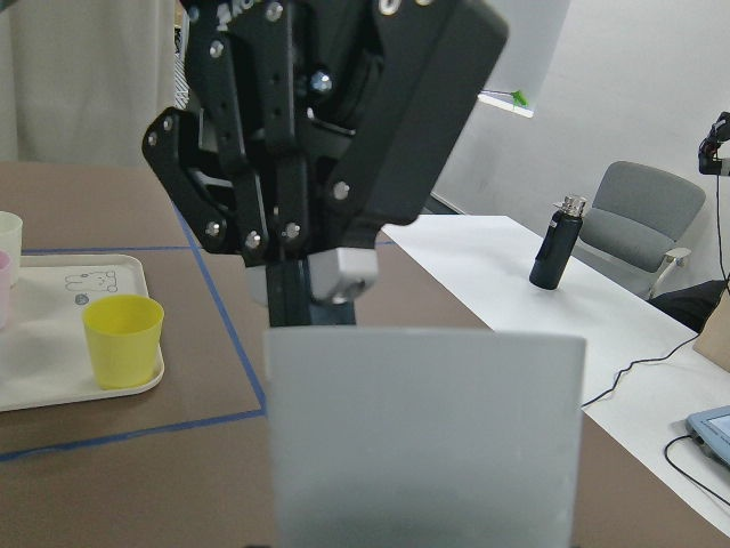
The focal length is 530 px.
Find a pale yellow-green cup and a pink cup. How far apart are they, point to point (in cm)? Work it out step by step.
Pale yellow-green cup: at (122, 324), depth: about 57.4 cm
Pink cup: at (6, 265), depth: about 59.5 cm
Gap in the image plane: about 15.6 cm
Depth gap = 59.5 - 57.4 = 2.1 cm
Distance = sqrt(gap in the image plane^2 + depth gap^2) = sqrt(15.6^2 + 2.1^2) = 15.7 cm
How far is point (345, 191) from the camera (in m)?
0.148
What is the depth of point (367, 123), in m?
0.144
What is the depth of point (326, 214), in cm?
15.3
